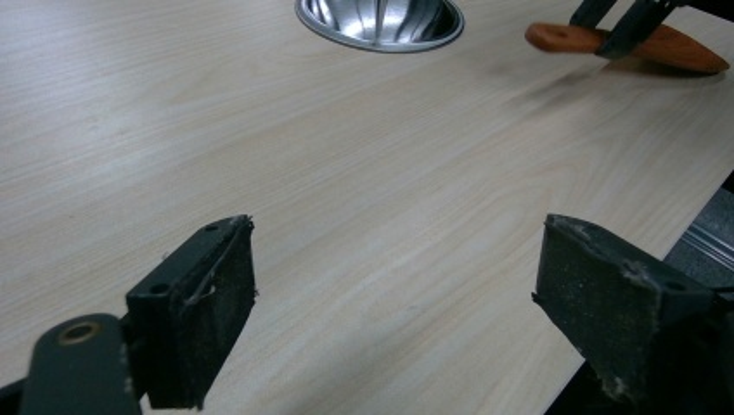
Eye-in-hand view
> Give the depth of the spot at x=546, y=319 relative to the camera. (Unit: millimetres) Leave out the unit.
160
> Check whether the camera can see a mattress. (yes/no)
No
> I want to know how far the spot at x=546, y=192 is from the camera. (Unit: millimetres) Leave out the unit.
209
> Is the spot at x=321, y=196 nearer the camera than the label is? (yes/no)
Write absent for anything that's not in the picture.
absent
